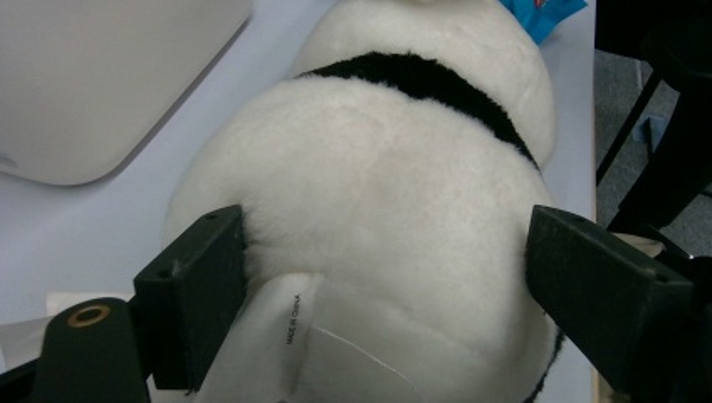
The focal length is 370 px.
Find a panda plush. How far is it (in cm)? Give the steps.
Location: (387, 192)
Opposite edges: (172, 201), (549, 201)
Size in pixels = 549 - 172 = 377 px
Physical size: about 12.5 cm
Depth = focal length * physical size / size in pixels = 370 * 12.5 / 377 = 12.3 cm
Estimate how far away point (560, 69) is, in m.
0.327
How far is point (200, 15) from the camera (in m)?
0.265
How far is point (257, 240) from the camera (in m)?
0.097
